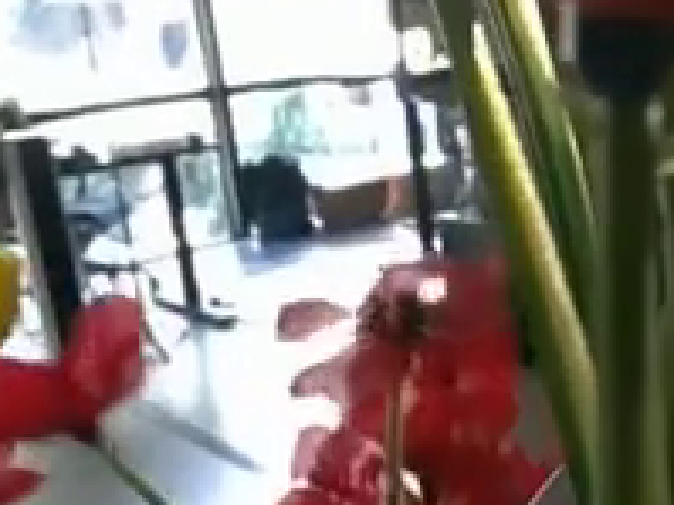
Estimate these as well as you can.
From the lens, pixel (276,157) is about 4.99 m away.
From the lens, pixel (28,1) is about 4.64 m away.
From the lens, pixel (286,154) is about 5.00 m away.
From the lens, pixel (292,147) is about 5.00 m away.
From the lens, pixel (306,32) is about 5.05 m away.
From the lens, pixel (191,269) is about 4.82 m away.
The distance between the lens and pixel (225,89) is 4.93 m.
